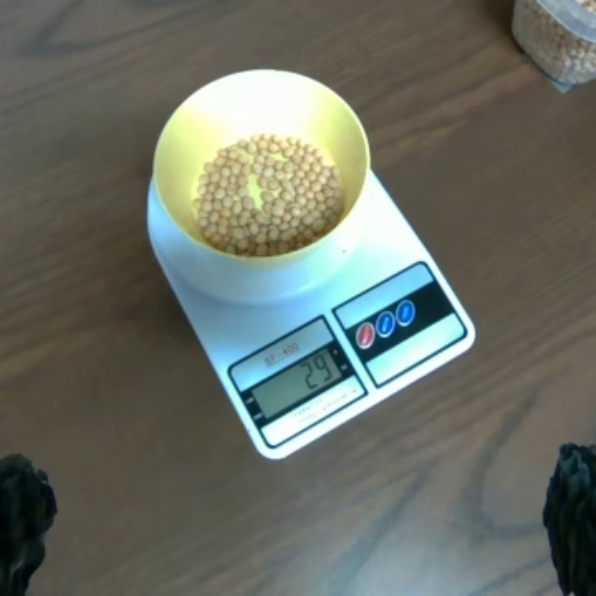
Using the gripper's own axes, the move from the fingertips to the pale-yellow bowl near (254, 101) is 2.9 cm to the left, 3.6 cm up and 27.7 cm forward.
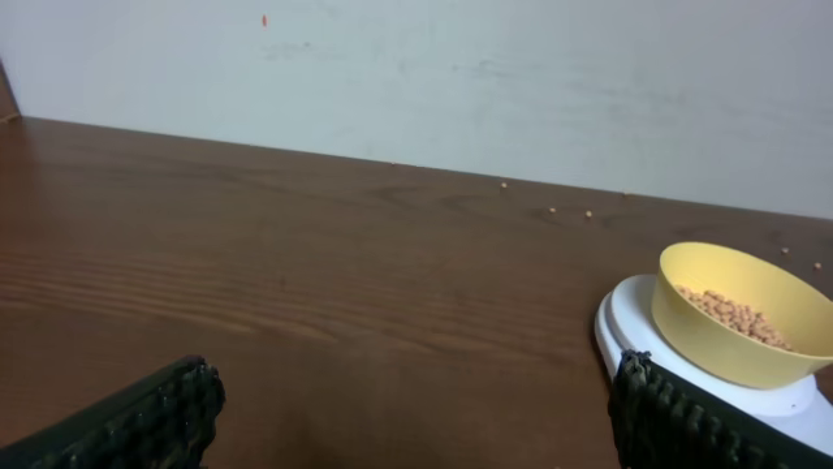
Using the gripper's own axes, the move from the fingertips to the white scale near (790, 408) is 24.0 cm to the right, 14.7 cm down and 12.3 cm forward.
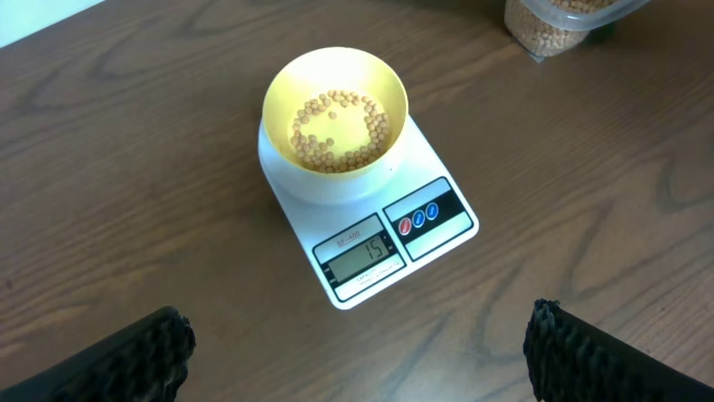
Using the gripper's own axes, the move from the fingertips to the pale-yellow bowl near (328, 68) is 2.9 cm to the left, 3.6 cm up and 27.7 cm forward.
